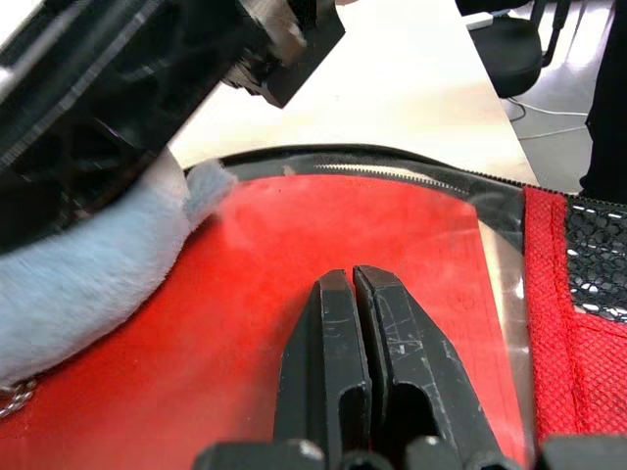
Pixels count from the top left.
What's the camera depth reading for the surface at (111, 302)? Tell me briefly. Answer: From the lens, the surface at (111, 302) is about 92 mm away.
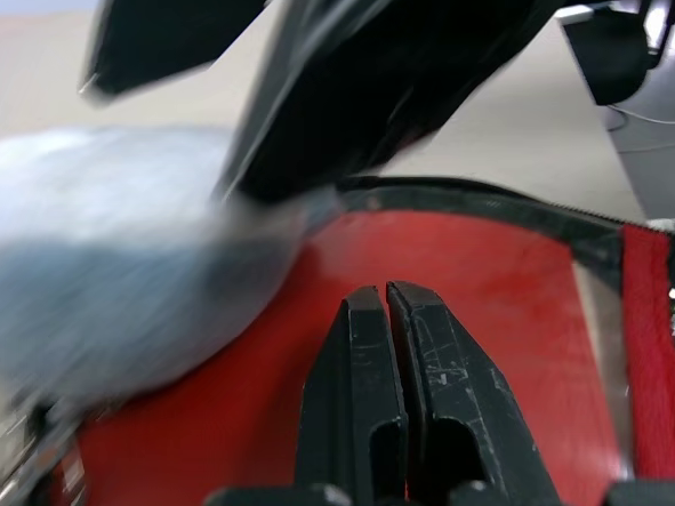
What's the camera depth reading for the surface at (371, 379)? Tell me briefly. Answer: From the lens, the surface at (371, 379) is about 65 mm away.
